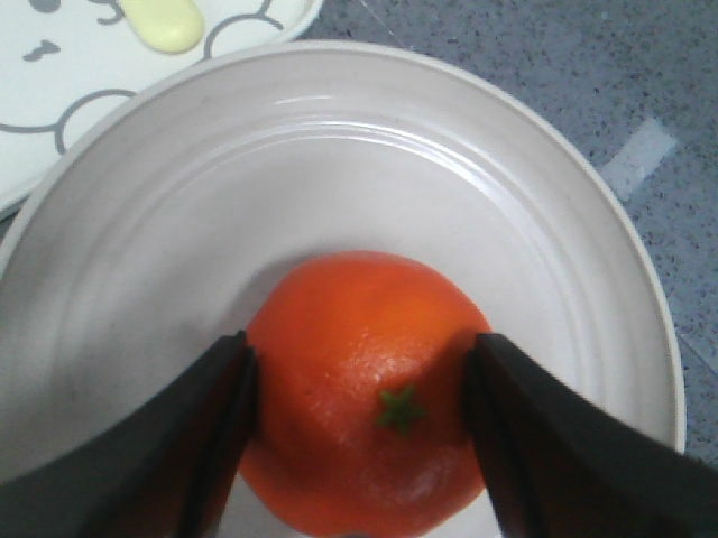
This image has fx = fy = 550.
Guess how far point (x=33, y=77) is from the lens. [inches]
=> approx. 7 in
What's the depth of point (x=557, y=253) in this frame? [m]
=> approx. 0.19 m
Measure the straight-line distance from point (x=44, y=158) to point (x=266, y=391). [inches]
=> approx. 4 in
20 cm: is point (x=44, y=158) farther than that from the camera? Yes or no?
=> no
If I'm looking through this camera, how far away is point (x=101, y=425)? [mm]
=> approx. 153 mm
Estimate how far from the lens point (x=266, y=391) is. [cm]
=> approx. 12 cm
